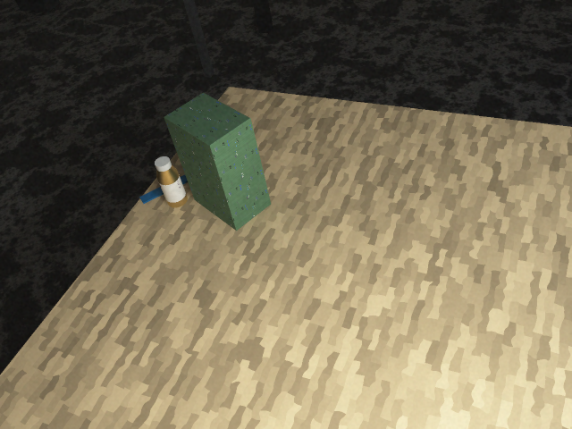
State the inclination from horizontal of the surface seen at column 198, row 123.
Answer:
0°
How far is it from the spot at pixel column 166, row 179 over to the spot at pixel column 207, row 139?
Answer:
8 inches
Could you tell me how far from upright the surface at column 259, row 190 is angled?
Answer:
0°
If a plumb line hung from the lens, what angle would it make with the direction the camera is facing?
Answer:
45°
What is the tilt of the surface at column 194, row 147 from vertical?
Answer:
0°
